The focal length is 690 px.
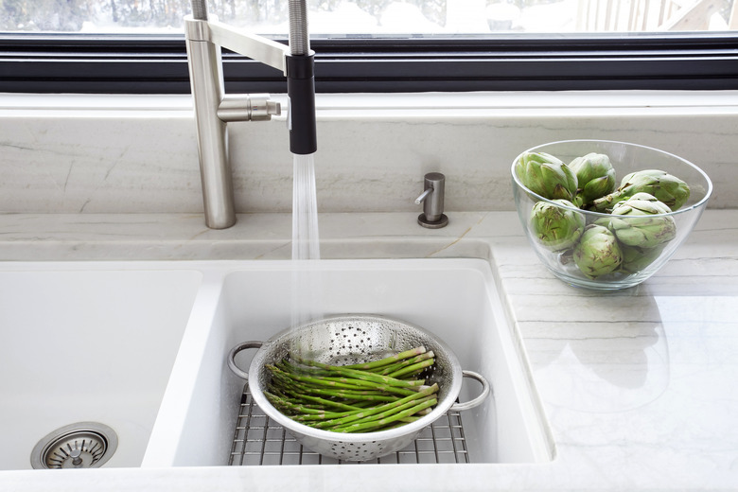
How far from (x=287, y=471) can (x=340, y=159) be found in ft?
1.92

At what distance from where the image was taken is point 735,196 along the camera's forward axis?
46.6 inches

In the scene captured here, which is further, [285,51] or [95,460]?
[95,460]

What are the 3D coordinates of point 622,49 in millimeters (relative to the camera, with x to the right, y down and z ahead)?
(476, -369, 1307)

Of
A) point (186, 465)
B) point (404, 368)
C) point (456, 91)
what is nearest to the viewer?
point (186, 465)

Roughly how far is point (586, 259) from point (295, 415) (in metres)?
0.43

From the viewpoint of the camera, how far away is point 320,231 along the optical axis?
44.4 inches

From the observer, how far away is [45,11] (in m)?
1.26

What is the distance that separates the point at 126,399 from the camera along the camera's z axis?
1.10 m

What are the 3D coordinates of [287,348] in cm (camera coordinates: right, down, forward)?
(-12, 15, 102)

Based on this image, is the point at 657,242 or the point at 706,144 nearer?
the point at 657,242

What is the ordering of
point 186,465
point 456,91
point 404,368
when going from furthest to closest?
point 456,91 → point 404,368 → point 186,465

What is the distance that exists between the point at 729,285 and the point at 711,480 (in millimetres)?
385

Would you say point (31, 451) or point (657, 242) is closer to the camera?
point (657, 242)

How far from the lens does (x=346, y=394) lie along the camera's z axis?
37.7 inches

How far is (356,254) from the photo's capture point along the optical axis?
111cm

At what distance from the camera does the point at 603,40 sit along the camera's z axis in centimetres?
129

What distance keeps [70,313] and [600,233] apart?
2.63ft

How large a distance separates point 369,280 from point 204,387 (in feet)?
1.07

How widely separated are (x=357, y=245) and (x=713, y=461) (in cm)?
59

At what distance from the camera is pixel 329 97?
1.22m

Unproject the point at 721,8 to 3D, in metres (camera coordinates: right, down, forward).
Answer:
(0.68, -0.46, 1.33)

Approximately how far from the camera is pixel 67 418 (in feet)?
3.50
